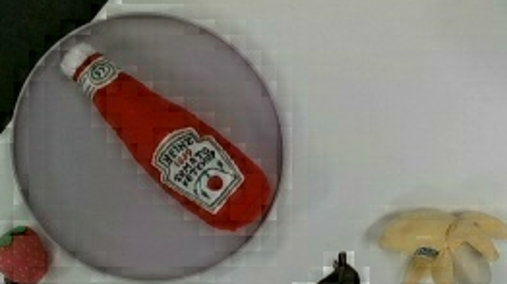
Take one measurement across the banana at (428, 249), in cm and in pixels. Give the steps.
Real span ≈ 11.4 cm
Edges: (379, 247), (499, 253)
Apparent span = √((499 - 379)² + (253 - 247)²) = 120 px
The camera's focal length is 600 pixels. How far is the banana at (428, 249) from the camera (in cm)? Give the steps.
Distance = focal length × real span / apparent span = 600 × 11.4 / 120 = 57.0 cm
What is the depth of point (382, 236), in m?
0.572
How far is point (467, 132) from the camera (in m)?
0.573
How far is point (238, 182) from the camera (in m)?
0.499
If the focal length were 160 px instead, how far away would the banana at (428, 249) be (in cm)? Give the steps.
Distance = focal length × real span / apparent span = 160 × 11.4 / 120 = 15.2 cm
